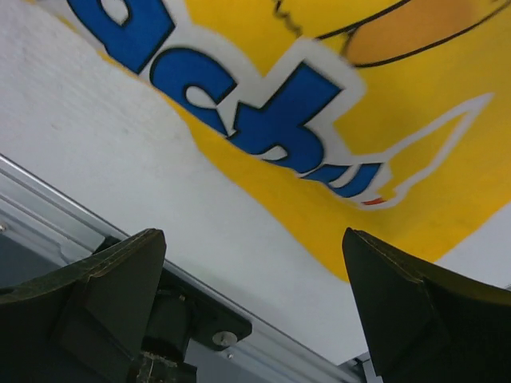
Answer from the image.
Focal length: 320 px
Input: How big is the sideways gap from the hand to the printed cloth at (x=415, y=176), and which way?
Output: 128 millimetres to the right
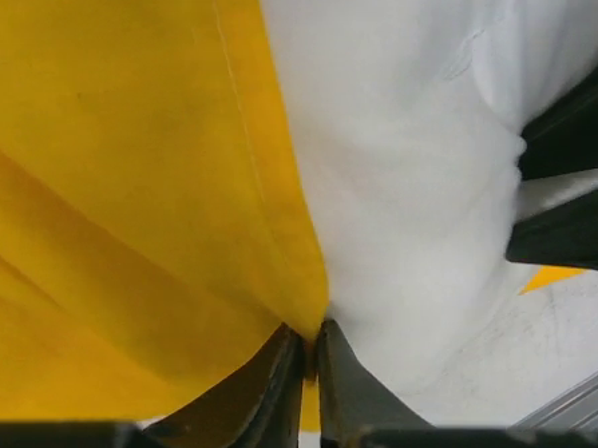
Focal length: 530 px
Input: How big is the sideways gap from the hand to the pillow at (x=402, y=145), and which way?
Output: 22 millimetres to the right
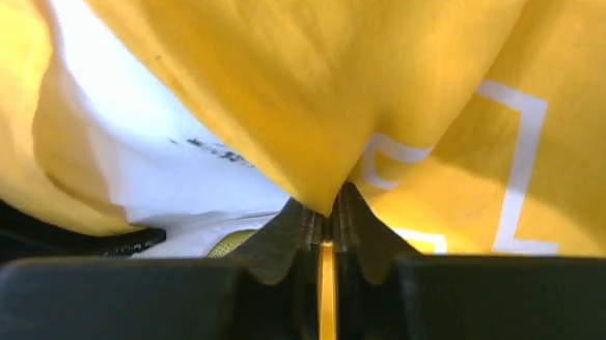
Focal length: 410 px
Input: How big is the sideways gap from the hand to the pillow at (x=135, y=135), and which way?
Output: 61 millimetres to the left
